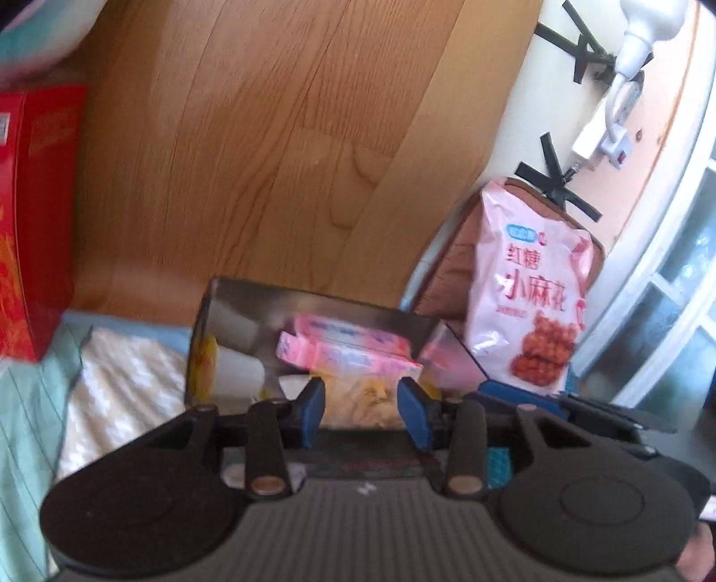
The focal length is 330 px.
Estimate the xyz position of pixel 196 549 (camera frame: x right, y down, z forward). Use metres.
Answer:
(-0.028, 0.040, 0.039)

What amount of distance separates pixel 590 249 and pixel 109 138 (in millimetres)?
566

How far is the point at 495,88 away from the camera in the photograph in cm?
24.0

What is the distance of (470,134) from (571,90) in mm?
183

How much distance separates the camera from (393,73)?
21.4 centimetres

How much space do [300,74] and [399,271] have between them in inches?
9.06

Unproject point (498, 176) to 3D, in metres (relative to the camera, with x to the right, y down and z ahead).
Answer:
(0.145, -0.145, 0.326)

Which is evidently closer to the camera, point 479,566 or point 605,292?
point 479,566

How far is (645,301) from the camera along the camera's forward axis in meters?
0.465

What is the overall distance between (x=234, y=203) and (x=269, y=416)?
0.221 meters

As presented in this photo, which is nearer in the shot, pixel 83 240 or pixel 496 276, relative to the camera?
pixel 83 240

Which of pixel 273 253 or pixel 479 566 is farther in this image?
pixel 273 253

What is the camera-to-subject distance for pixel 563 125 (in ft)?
1.001

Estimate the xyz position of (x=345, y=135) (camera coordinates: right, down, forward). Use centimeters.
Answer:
(-1.7, -13.7, 24.0)

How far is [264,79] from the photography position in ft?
0.635

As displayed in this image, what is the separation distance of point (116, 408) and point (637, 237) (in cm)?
74.8

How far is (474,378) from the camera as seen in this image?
243 millimetres

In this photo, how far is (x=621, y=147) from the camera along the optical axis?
0.268m

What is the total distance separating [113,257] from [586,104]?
0.548m

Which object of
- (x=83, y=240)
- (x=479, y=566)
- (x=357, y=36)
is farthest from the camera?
(x=83, y=240)

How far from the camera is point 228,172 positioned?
0.234 meters

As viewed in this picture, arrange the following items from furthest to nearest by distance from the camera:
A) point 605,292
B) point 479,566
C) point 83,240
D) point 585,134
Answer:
point 605,292, point 585,134, point 83,240, point 479,566

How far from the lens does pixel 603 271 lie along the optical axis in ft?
1.668
